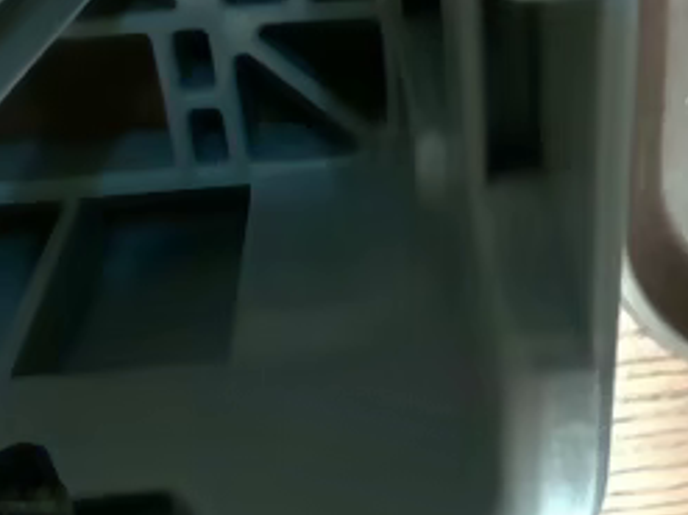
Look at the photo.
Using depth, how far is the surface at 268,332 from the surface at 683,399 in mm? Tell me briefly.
Approximately 118 millimeters.
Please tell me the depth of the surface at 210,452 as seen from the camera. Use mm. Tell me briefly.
Maybe 108 millimeters.
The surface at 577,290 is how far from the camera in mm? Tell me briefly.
It's about 73 millimeters away.
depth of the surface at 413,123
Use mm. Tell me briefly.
Maybe 137 millimeters.
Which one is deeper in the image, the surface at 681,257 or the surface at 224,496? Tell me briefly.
That would be the surface at 681,257.
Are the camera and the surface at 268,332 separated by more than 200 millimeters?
No
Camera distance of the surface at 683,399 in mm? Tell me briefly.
The camera is 200 millimeters from the surface at 683,399.
